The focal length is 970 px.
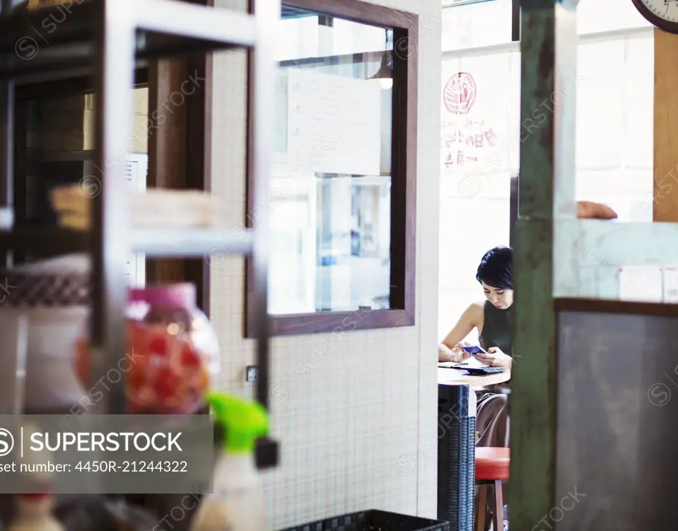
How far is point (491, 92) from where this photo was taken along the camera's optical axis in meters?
6.61

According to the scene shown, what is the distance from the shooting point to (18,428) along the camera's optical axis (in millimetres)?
1327

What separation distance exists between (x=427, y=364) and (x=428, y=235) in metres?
0.42

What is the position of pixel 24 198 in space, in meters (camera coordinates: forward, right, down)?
(2.07, -0.67, -0.14)

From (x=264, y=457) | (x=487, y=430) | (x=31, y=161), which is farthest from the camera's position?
(x=487, y=430)

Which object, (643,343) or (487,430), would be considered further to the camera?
(487,430)

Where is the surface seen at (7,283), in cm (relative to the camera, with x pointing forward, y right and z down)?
(138, -47, 3)

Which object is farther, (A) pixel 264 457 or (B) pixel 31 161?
(B) pixel 31 161

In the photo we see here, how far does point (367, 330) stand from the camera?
9.58 feet

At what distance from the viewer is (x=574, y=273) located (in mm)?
2309

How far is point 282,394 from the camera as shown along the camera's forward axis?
267cm

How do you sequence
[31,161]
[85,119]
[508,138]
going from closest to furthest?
[31,161]
[85,119]
[508,138]

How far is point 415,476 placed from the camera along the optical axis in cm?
312

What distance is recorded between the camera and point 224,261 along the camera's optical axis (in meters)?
2.50

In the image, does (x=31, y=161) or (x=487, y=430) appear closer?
(x=31, y=161)

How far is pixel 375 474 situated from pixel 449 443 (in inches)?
24.2

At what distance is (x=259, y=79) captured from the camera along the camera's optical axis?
4.52 feet

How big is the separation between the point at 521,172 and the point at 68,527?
1.44 m

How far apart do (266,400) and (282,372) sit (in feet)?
4.27

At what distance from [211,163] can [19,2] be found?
0.78m

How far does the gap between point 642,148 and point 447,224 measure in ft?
4.75

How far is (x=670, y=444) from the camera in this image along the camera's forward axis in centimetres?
235

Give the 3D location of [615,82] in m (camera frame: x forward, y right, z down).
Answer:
(6.01, 1.71, -1.13)
